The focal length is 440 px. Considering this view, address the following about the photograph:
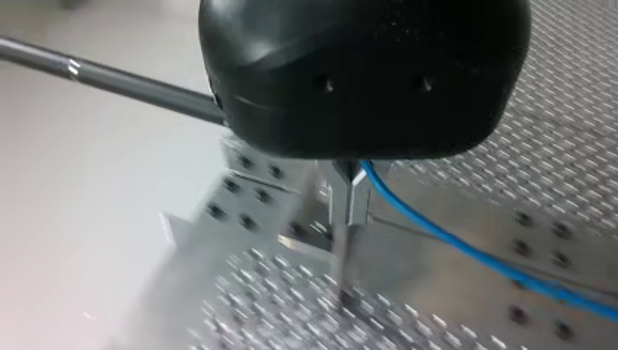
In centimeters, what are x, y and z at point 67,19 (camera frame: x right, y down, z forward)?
(-102.0, -68.8, 185.1)

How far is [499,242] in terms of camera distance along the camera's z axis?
1.174ft

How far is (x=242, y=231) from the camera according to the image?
0.359 meters

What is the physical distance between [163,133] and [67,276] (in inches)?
21.02

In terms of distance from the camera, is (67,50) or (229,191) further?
(67,50)

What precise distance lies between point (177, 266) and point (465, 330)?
0.214 meters

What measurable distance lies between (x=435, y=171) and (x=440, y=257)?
9.3 cm

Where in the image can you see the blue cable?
[467,253]

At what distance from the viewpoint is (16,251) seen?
3.733 feet

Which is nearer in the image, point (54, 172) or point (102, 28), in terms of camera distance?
point (54, 172)

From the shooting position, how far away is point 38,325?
101.8 cm

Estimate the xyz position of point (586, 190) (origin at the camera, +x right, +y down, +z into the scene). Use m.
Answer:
(0.245, 0.005, 0.398)

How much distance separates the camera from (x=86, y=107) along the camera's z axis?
1.507m

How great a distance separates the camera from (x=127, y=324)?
12.03 inches

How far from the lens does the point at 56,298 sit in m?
1.064

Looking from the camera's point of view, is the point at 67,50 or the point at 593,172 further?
the point at 67,50

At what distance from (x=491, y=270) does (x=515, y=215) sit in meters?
0.063

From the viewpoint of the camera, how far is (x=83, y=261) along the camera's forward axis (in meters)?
1.132
